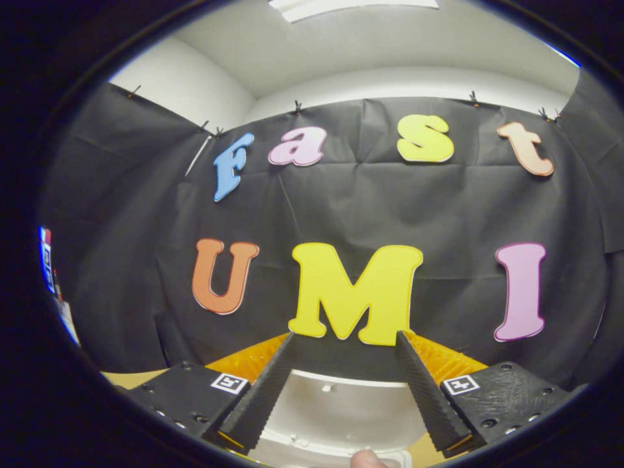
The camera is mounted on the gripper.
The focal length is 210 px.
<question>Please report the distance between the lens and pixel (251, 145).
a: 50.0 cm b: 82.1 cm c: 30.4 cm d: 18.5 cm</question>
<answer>b</answer>
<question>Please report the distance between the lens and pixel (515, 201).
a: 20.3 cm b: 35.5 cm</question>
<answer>b</answer>
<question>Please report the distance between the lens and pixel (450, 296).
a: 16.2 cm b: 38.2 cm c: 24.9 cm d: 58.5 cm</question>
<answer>b</answer>
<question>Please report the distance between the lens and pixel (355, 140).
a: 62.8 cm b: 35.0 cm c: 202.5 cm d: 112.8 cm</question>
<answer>a</answer>
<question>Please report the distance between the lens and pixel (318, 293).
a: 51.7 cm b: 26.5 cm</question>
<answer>a</answer>
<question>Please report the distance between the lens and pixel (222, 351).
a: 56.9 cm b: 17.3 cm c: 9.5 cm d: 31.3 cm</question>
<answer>a</answer>
